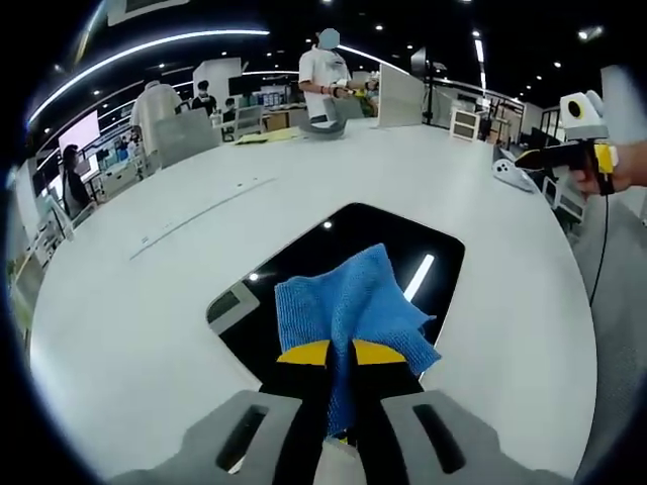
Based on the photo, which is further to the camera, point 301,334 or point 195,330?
point 195,330

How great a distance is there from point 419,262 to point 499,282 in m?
0.097

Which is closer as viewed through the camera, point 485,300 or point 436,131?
point 485,300

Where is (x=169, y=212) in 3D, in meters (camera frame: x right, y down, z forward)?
(-0.301, -0.063, 0.299)

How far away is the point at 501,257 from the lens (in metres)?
0.202

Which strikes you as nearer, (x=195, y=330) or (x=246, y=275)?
(x=195, y=330)

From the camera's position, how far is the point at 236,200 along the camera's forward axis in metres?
0.312

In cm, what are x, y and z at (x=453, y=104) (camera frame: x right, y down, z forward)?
(344.9, -416.4, 448.7)

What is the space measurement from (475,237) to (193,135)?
1.641m

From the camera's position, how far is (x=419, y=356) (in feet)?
0.339

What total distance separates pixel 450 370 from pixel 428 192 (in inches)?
11.40

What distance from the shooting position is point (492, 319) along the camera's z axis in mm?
141

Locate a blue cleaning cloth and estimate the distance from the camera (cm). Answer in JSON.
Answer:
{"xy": [349, 303], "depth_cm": 12.9}

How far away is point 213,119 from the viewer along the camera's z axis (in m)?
3.111

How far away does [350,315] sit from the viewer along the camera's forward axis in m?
0.125

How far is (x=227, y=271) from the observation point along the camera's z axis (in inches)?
7.53

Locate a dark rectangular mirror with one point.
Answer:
[412, 243]

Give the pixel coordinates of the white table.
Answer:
[152,293]

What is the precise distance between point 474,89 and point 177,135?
7048 millimetres

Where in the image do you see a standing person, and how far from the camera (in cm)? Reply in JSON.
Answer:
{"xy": [324, 71], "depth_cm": 117.6}

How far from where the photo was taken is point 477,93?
392.8 centimetres
